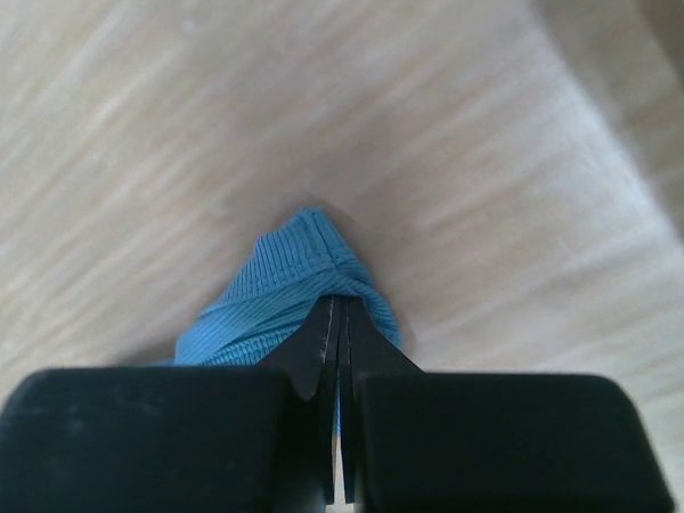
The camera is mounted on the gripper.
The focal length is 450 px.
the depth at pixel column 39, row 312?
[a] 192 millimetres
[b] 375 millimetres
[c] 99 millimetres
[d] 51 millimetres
a
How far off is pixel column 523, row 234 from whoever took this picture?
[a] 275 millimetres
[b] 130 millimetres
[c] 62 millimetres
b
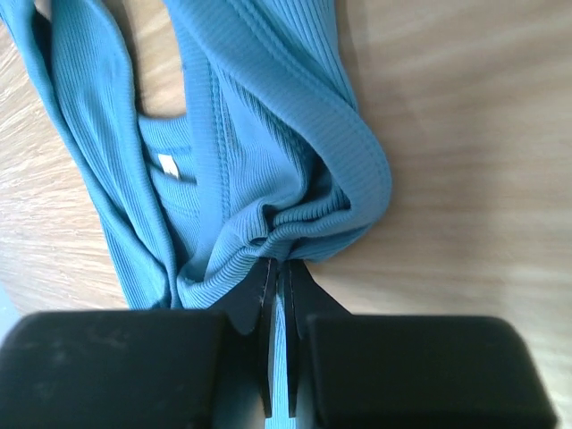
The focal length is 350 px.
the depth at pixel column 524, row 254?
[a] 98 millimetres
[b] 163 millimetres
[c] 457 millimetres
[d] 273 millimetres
a
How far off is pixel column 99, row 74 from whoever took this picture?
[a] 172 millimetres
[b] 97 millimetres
a
